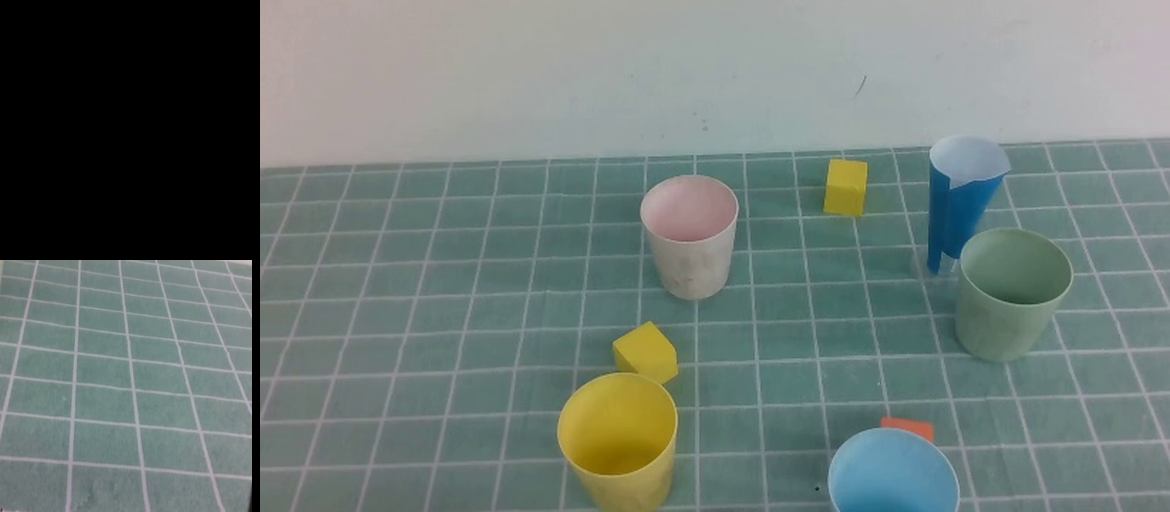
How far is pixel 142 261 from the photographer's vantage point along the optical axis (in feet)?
1.803

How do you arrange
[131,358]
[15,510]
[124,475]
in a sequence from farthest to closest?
[131,358], [124,475], [15,510]

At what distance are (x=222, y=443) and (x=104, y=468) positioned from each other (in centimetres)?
9.9

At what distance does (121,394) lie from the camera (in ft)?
1.135

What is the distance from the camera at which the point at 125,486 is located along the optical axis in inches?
10.92

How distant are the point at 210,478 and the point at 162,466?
3.4 cm

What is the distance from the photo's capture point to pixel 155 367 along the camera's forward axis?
384mm

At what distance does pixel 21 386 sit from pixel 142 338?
5.55 inches

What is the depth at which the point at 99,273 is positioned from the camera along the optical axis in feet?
1.651

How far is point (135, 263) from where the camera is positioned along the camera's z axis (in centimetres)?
54.2

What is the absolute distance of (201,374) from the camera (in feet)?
1.285

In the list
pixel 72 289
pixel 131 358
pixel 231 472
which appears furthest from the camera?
pixel 72 289

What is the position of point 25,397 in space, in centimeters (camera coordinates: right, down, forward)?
(-7.6, 0.9, 31.9)

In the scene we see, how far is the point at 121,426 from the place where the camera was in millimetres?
318

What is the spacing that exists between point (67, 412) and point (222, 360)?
0.175m

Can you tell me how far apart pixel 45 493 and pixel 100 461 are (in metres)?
0.045

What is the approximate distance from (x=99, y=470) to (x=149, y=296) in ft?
0.854

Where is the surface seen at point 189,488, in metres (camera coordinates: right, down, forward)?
(0.043, 0.069, 0.289)

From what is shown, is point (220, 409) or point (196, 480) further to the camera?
point (220, 409)

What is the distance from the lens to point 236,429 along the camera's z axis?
344 millimetres

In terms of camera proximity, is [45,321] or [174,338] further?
[174,338]

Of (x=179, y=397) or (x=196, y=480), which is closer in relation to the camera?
(x=196, y=480)

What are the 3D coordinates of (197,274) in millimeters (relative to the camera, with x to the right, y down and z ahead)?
(92, -144, 556)
